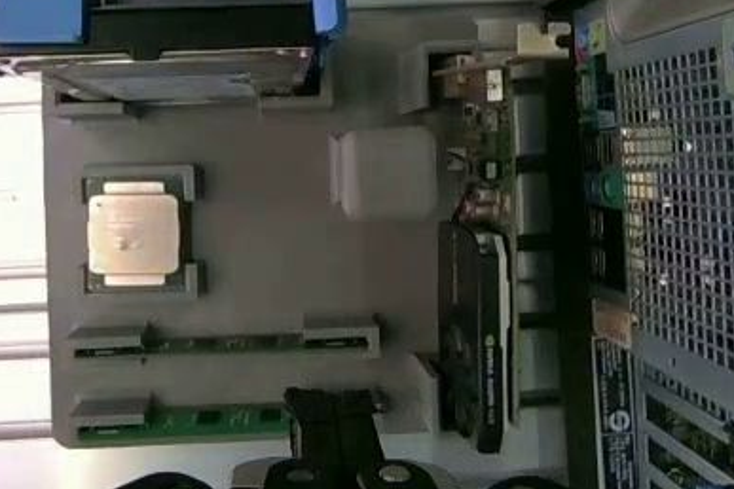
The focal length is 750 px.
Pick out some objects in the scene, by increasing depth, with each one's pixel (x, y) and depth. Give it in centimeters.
- white plastic block: [376, 173], 23.4 cm
- black graphics card: [475, 315], 30.1 cm
- green RAM stick: [160, 423], 35.2 cm
- CPU processor: [137, 228], 35.4 cm

